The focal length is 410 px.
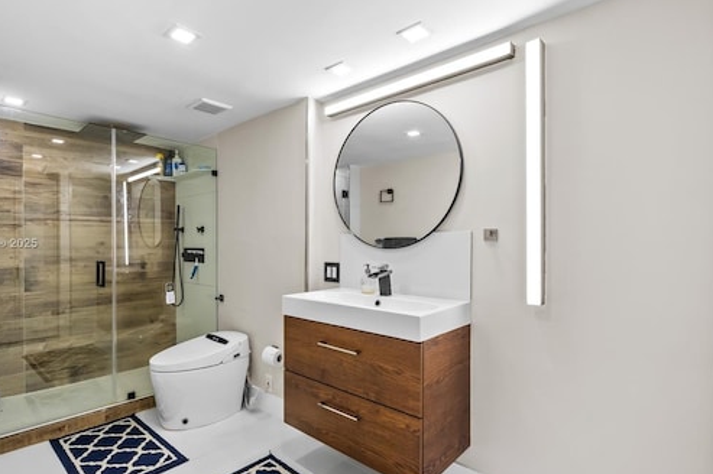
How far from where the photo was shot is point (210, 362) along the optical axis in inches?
101

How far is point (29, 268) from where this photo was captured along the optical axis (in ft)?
7.79

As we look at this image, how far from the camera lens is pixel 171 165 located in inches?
122

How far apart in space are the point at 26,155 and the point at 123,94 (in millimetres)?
756

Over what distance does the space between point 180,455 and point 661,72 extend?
2.84m

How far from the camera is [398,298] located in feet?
7.20

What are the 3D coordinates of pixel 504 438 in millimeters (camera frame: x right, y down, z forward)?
(660, 921, 1911)

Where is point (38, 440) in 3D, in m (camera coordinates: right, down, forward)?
(-1.93, 1.23, 2.25)

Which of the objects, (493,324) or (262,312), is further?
(262,312)

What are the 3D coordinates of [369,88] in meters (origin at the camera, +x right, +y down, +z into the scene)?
(0.06, -0.87, 2.43)

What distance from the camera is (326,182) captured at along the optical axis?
2.63m

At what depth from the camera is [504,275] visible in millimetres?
1918

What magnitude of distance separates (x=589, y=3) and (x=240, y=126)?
7.39 ft

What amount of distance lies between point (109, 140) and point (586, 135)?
287cm

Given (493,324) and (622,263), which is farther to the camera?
(493,324)

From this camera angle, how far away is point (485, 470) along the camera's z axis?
77.3 inches

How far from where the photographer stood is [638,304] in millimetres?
1613

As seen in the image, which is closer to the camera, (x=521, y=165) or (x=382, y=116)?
(x=521, y=165)

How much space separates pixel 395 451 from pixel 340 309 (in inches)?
25.2

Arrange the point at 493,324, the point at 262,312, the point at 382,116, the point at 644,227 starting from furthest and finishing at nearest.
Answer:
the point at 262,312 → the point at 382,116 → the point at 493,324 → the point at 644,227

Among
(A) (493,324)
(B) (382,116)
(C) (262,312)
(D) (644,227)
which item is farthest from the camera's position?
(C) (262,312)

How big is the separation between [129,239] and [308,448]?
1.93 metres

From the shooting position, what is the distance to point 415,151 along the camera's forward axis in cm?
221
